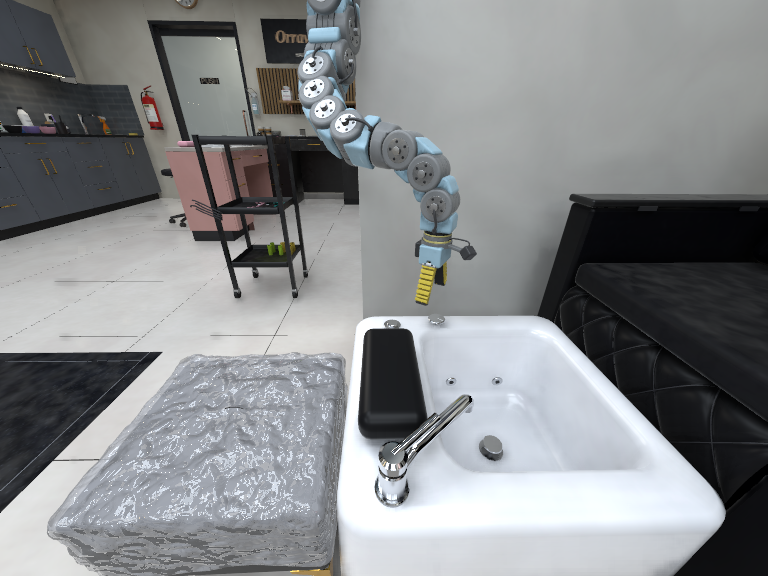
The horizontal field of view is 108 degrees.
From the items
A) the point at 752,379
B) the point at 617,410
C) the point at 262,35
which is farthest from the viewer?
the point at 262,35

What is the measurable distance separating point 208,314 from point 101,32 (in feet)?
15.428

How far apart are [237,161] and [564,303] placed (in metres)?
2.788

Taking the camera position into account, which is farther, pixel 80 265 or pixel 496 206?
pixel 80 265

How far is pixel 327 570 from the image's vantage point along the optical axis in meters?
0.571

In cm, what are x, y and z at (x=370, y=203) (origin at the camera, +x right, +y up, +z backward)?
(-4.9, 30.4, -100.9)

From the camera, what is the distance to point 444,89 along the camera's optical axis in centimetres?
85.6

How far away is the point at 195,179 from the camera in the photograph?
235.9cm

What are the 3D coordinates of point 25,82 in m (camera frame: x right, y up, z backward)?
(-3.984, 2.284, -3.118)

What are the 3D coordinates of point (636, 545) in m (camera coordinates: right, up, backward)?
(0.363, -0.370, -0.403)

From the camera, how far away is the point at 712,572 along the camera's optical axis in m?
0.488

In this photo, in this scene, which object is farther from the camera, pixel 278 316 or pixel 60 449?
pixel 278 316

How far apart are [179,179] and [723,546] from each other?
325.7 centimetres

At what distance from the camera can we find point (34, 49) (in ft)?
9.651

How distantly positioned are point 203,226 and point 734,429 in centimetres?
313.9

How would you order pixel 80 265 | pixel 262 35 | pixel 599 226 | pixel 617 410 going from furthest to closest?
1. pixel 262 35
2. pixel 80 265
3. pixel 599 226
4. pixel 617 410

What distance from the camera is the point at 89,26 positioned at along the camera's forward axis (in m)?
3.503

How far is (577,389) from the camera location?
2.136 ft

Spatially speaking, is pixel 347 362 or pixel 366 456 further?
pixel 347 362

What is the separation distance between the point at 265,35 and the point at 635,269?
4.740 m

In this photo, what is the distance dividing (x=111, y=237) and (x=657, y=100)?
3.912m

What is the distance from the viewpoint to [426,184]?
55.9cm

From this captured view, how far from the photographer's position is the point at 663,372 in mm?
568
